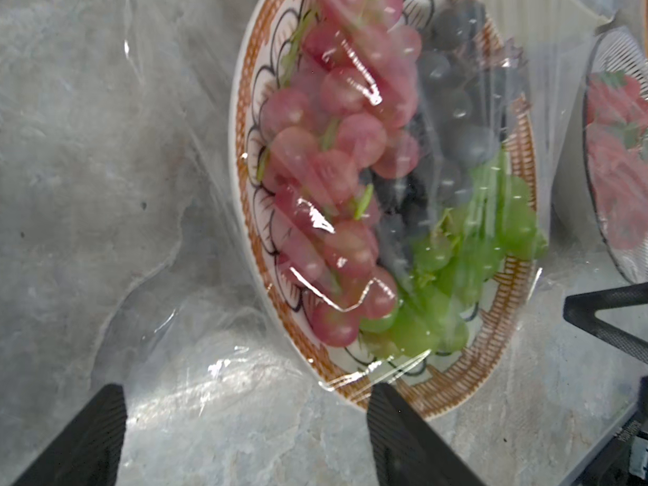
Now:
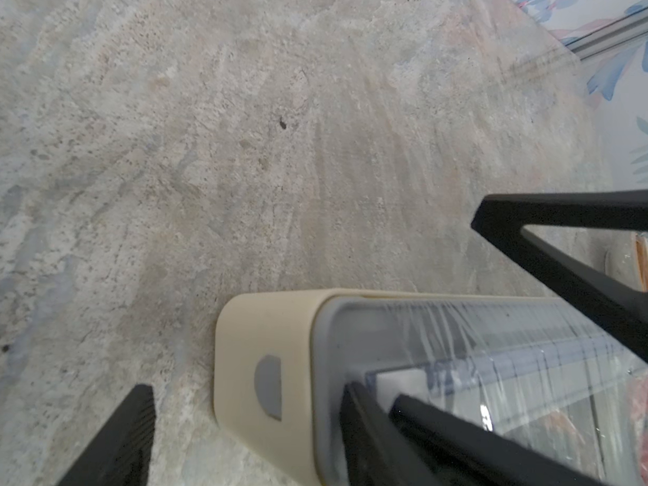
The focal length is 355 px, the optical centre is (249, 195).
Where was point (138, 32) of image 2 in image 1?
out of view
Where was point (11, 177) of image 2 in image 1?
out of view
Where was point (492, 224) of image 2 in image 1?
moved
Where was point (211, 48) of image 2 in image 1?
out of view
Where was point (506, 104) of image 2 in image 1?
out of view
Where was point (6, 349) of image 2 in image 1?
out of view
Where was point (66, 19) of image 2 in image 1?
out of view
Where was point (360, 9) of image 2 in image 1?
out of view
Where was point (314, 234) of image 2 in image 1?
out of view
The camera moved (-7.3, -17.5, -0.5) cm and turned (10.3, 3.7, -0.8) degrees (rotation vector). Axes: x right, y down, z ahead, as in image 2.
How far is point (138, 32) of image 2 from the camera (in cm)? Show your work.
Match in image 1: out of view, so can't triangulate
Depth by eye ≈ 15.0 cm
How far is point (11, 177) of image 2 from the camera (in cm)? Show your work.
Match in image 1: out of view, so can't triangulate
Depth by eye ≈ 11.5 cm
